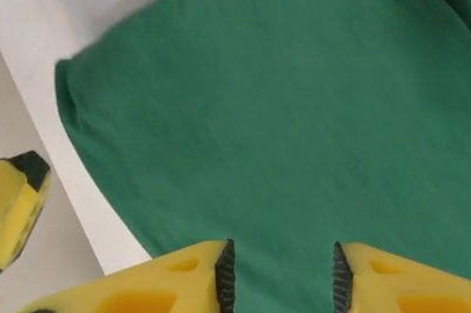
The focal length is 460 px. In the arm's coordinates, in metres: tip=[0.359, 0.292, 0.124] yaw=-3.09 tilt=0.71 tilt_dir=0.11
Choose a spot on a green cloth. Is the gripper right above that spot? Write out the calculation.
Green cloth: at (310, 97)
Spot straight below the gripper: (464, 98)
Offset right in the image ≈ -0.064 m
Offset up in the image ≈ -0.022 m
Image right, in the arm's axes = (cos(yaw), sin(yaw)) = (cos(-3.09), sin(-3.09)) = (-0.999, -0.052)
Image up, in the arm's axes = (-sin(yaw), cos(yaw)) = (0.052, -0.999)
Move = offset right × image right + offset up × image up = -0.064 × (-0.999, -0.052) + (-0.022) × (0.052, -0.999) = (0.063, 0.025) m
Target = tip + move = (0.359, 0.292) + (0.063, 0.025) = (0.422, 0.317) m
Length of the move = √(0.063² + 0.025²) = 0.068 m
Lined up (within 0.02 m)? 0.068 ≥ 0.02, so no
